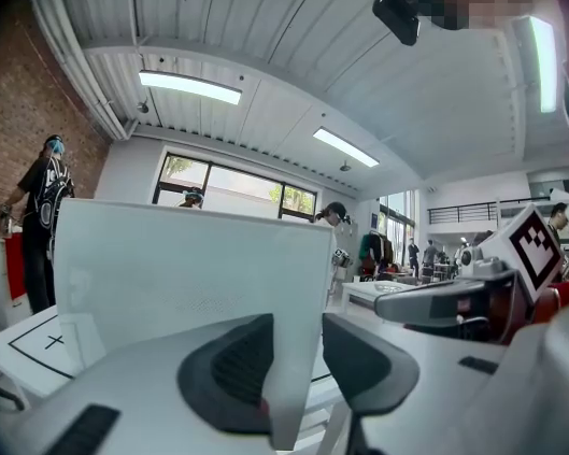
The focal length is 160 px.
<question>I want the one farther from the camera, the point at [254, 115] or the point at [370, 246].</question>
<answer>The point at [370, 246]</answer>
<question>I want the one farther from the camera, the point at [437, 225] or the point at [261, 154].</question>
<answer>The point at [437, 225]</answer>
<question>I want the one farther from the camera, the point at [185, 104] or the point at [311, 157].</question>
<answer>The point at [311, 157]</answer>
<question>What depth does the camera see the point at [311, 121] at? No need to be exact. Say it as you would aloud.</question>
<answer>Seven feet</answer>
